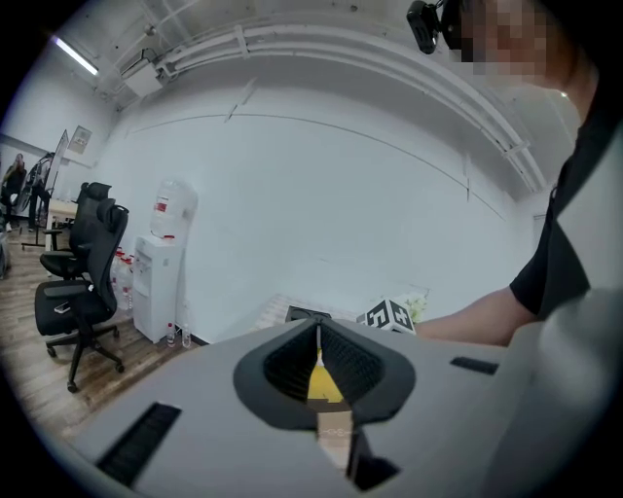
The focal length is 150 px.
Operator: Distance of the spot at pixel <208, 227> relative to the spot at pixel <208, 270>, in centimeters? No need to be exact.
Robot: 35 cm.
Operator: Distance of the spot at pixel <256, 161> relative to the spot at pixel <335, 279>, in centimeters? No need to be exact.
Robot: 109 cm.
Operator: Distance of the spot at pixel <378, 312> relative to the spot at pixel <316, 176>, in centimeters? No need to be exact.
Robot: 102 cm.
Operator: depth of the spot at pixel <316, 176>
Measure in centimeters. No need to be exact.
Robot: 102 cm.
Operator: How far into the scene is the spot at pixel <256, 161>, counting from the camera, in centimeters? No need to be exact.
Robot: 102 cm.
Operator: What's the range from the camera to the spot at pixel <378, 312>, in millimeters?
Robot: 241 mm.
